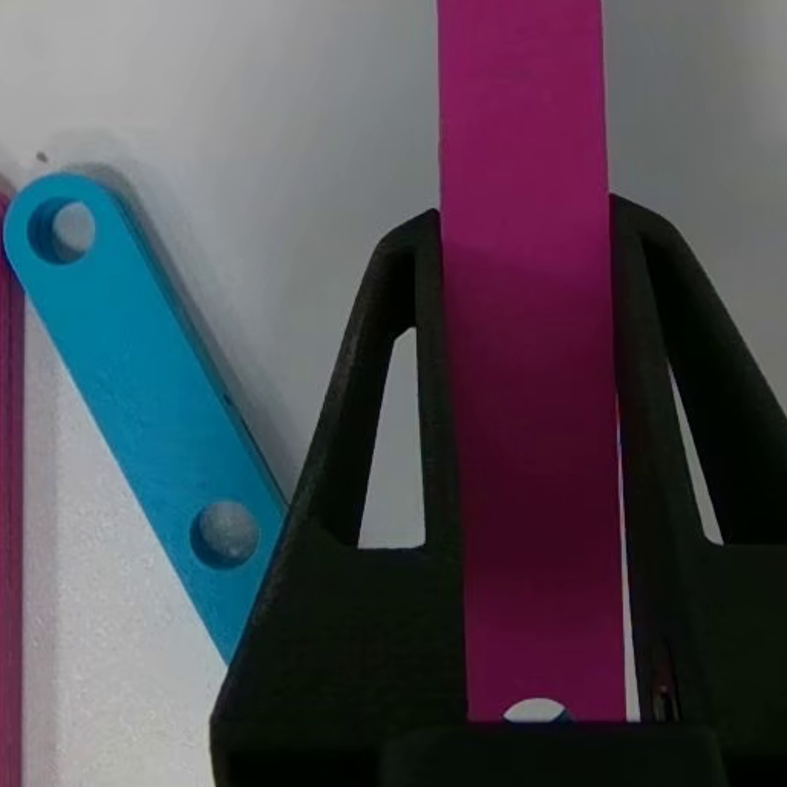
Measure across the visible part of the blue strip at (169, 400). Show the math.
Actual span ≈ 1.9 cm
Opposite edges: (104, 435), (221, 373)
Span in pixels = √((221 − 104)² + (435 − 373)²) = 132 px
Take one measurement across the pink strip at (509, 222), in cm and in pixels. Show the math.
Actual span ≈ 2.1 cm
Opposite edges: (439, 225), (611, 218)
Span in pixels = √((611 − 439)² + (225 − 218)²) = 172 px
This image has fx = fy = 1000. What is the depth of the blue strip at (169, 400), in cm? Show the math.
Distance from the camera = focal length × actual span / span in pixels = 1000 × 1.9 / 132 = 14.4 cm
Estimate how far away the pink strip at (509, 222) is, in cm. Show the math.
Distance from the camera = focal length × actual span / span in pixels = 1000 × 2.1 / 172 = 12.2 cm
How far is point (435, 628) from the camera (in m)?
0.080
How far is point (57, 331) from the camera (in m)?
0.145
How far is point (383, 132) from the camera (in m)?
0.151
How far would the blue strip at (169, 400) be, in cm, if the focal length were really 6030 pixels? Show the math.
Distance from the camera = focal length × actual span / span in pixels = 6030 × 1.9 / 132 = 86.8 cm
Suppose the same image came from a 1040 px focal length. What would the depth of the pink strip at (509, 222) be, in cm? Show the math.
Distance from the camera = focal length × actual span / span in pixels = 1040 × 2.1 / 172 = 12.7 cm
